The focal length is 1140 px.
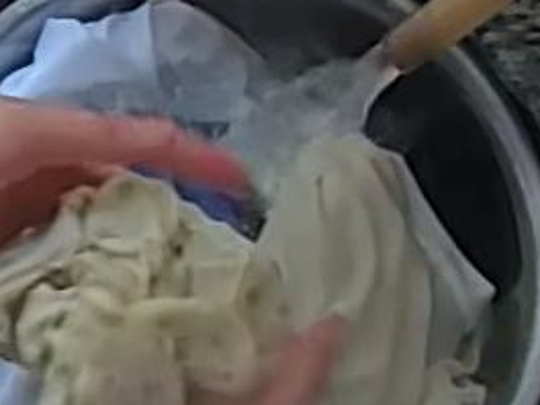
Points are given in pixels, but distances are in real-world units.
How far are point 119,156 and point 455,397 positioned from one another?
289 millimetres

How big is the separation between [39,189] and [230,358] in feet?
0.31

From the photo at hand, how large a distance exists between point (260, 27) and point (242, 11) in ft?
0.06

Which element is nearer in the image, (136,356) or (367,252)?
(136,356)

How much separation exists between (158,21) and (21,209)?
0.882 feet

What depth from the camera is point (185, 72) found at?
2.241 ft

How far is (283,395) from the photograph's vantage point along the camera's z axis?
441 millimetres

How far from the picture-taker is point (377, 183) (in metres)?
0.62

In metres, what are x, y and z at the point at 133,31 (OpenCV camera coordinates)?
(-0.080, -0.100, 0.663)

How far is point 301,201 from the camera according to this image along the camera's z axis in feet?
2.01

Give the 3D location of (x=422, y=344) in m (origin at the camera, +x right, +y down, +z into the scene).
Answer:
(0.081, 0.076, 0.619)

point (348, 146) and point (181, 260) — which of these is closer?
point (181, 260)

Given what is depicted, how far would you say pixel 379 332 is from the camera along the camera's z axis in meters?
0.61

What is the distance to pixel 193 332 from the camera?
1.395 feet

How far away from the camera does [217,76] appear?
692mm

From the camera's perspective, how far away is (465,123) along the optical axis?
0.71 metres

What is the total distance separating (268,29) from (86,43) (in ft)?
0.39

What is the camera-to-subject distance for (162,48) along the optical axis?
673 millimetres

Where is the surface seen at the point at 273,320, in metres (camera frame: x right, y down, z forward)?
(0.001, 0.047, 0.461)

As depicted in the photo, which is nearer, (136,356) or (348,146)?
(136,356)

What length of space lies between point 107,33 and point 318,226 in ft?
0.54
